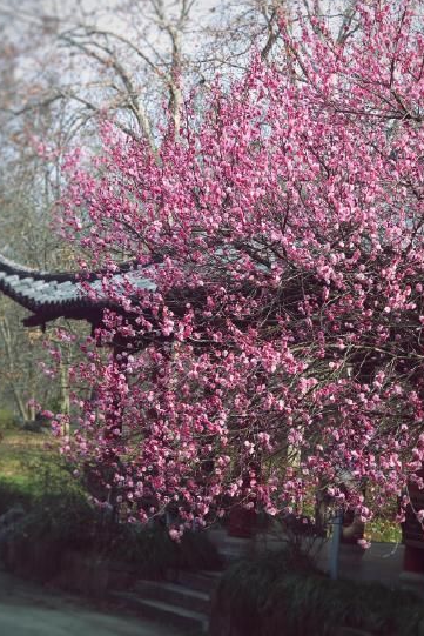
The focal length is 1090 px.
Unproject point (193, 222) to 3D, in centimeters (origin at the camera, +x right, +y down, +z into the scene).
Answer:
(-18, -89, 1021)

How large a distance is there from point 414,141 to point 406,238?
114 cm

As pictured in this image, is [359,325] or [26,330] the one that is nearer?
[359,325]

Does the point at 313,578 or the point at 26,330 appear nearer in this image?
the point at 313,578

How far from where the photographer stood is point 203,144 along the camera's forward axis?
10727 millimetres

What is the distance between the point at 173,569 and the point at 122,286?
318 centimetres

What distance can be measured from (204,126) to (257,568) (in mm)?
4484

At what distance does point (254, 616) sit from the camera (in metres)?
9.84

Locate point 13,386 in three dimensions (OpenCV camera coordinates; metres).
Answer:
(-5.36, 1.84, 29.52)

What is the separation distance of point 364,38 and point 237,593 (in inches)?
213

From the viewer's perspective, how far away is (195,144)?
36.3 ft

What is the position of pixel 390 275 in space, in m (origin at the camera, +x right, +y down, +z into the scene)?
(1.42, -0.34, 8.66)

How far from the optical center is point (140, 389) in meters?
10.9

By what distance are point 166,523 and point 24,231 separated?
50.0 ft

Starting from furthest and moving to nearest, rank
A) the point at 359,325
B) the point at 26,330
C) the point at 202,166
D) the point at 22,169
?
the point at 26,330
the point at 22,169
the point at 202,166
the point at 359,325

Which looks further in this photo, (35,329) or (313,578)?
(35,329)

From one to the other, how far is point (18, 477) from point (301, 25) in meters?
11.9

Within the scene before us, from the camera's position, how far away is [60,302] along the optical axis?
1364 centimetres

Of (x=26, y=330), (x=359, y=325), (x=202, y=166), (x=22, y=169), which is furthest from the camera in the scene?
(x=26, y=330)

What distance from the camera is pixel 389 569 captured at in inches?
465

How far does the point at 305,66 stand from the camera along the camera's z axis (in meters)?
10.8

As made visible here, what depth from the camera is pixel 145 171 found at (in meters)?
11.6

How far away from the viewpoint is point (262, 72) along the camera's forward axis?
10547 mm
